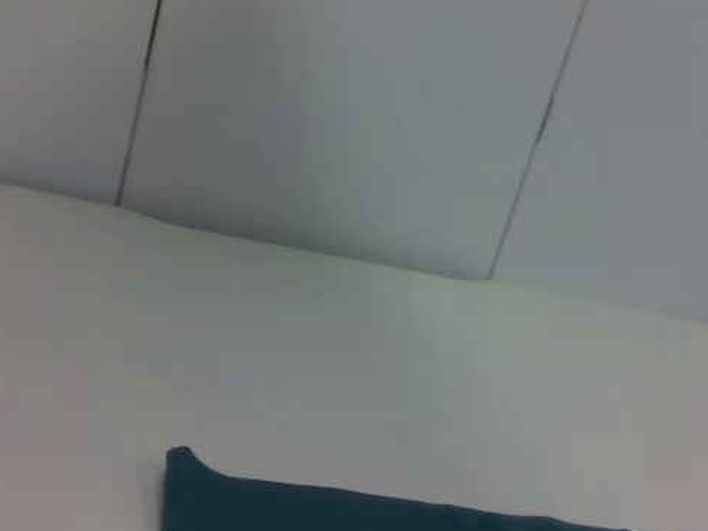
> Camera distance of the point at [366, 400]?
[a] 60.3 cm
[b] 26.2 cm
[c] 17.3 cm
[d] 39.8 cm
a
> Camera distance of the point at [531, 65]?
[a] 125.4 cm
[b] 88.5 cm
b
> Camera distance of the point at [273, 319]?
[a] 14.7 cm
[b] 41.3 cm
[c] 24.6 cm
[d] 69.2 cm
d
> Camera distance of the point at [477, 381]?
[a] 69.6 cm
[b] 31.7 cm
a
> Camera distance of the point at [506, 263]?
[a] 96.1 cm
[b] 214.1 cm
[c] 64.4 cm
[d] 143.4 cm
a
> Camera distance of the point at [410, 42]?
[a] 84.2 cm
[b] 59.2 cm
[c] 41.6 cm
a
